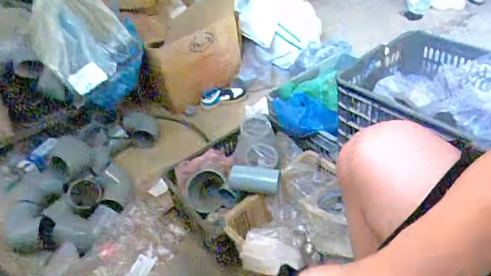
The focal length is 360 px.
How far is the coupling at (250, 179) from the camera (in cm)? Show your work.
Edges: (228, 176), (278, 183)
Physical size ≈ 13.4 cm
Size in the image = √((278 − 228)² + (183 − 176)²) = 50 px
Distance = focal length × physical size ÷ size in the image = 360 × 13.4 ÷ 50 = 96.5 cm
